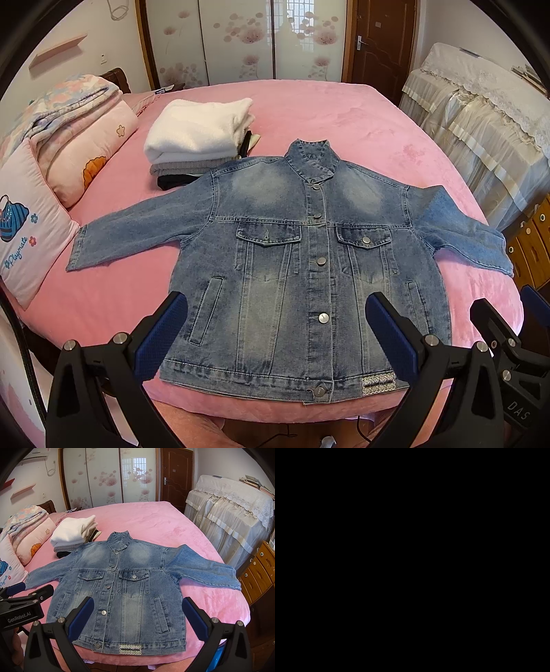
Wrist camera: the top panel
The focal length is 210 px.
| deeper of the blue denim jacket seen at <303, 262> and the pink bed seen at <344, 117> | pink bed |
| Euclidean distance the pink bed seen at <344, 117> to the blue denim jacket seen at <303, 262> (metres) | 0.734 |
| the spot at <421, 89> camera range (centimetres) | 113.4 |
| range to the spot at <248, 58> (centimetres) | 154.3 |
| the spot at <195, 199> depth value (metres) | 0.488 |
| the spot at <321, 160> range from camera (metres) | 0.550 |
